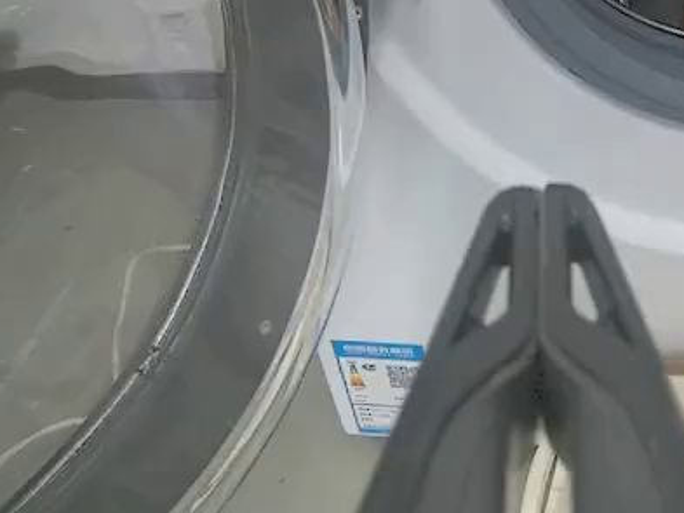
The camera's distance to the point at column 373, row 353 comes out to 635mm.
Along the depth axis, the point at column 429, row 291 lies beyond the point at column 568, row 30 by 139mm.
The point at column 434, row 127 is at a depth of 484mm.
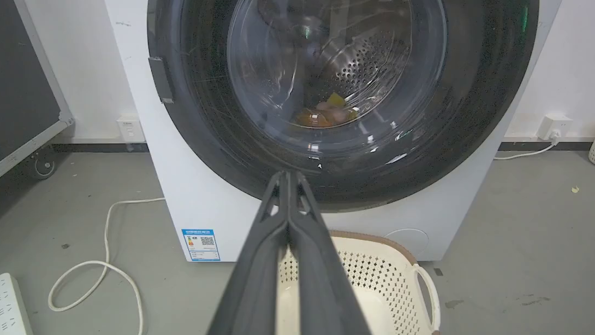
The camera's distance to the point at column 590, row 154 comes out to 1041mm.
Along the depth axis, the point at column 539, row 127 lies beyond the point at column 510, row 25 by 742mm.
The point at column 424, row 80 is at a depth of 404mm.
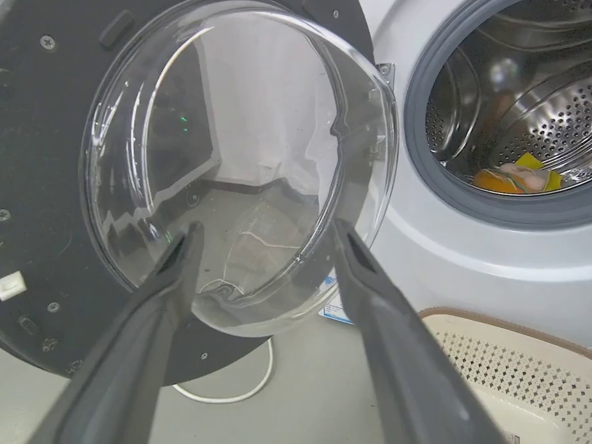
The camera's distance to the point at column 124, row 208 comes out to 223mm.
Along the depth axis, the point at column 373, row 206 lies beyond the point at column 84, row 317 by 112mm.
The point at column 60, row 21 is at a depth of 169mm.
